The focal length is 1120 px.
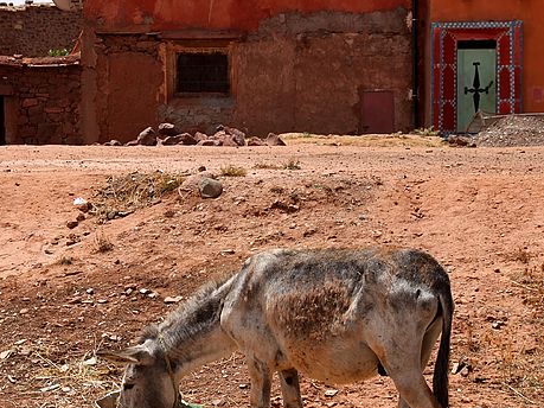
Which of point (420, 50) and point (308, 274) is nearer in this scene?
point (308, 274)

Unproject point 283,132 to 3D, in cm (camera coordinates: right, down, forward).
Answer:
(30, -181, 2827)

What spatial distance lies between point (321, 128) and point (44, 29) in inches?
519

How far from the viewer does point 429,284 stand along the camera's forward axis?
613 cm

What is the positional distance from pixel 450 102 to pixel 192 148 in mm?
10903

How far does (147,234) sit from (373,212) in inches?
91.1

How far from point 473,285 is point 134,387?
4037mm

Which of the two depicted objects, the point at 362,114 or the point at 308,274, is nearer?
the point at 308,274

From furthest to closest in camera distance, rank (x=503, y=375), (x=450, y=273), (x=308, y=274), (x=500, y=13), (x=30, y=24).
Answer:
(x=30, y=24), (x=500, y=13), (x=450, y=273), (x=503, y=375), (x=308, y=274)

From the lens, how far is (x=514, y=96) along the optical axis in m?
27.5

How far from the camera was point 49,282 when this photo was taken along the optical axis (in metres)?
10.7

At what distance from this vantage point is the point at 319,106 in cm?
2838

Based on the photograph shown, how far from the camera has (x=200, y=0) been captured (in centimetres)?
2822

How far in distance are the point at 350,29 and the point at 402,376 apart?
22.9 metres

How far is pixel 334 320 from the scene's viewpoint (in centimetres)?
638

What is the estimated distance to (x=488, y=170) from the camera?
1336cm

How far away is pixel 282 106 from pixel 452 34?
454 cm

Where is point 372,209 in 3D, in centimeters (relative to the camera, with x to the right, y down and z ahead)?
(103, 6, 1151)

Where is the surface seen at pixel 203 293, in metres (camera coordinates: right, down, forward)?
(-0.43, 0.56, 7.02)

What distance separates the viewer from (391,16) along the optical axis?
93.3 ft

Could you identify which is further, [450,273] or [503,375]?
[450,273]

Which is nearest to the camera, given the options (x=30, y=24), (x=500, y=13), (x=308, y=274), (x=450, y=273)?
(x=308, y=274)

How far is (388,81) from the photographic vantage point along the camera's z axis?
28466 mm
